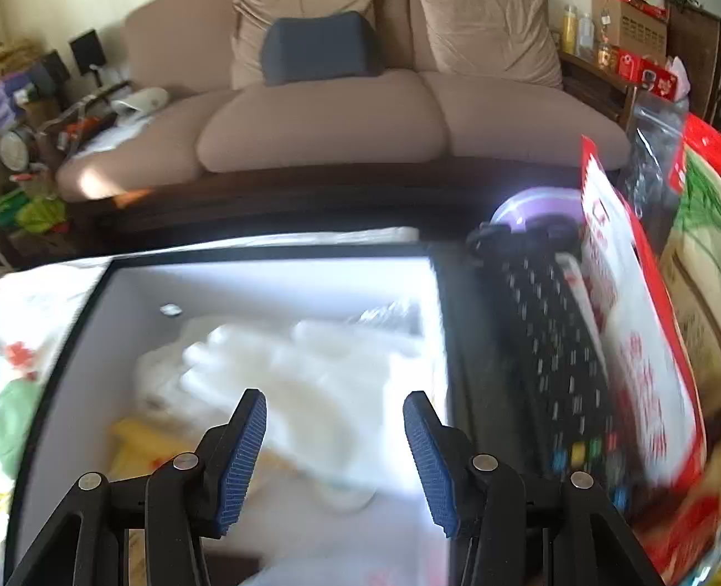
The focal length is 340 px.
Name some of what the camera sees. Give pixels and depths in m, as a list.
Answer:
- big tan sofa [370, 103]: 0.781 m
- box [286, 276]: 0.255 m
- glove [298, 375]: 0.211 m
- black keyboard [557, 358]: 0.158 m

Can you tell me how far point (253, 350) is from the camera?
0.709 feet

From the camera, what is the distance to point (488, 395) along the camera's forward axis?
6.37 inches

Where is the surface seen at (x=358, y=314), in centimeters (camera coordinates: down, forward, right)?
(1.8, 27.6, -0.2)

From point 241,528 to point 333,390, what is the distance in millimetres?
140

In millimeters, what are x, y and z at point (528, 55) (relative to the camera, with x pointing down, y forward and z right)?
(-856, 904, 621)

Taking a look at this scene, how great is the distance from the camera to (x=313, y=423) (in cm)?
20.0

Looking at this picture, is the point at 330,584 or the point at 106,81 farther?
the point at 106,81

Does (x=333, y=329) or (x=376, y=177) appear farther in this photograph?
(x=376, y=177)

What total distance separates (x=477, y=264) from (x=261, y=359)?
15.2 cm

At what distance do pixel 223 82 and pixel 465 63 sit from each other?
0.878m

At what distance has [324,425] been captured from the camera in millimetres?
200

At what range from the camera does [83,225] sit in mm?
943

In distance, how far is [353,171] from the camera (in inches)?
31.87

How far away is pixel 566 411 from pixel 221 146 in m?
0.886

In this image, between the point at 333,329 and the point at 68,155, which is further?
the point at 68,155

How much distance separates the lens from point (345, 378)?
0.713 ft

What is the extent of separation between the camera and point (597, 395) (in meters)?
0.140
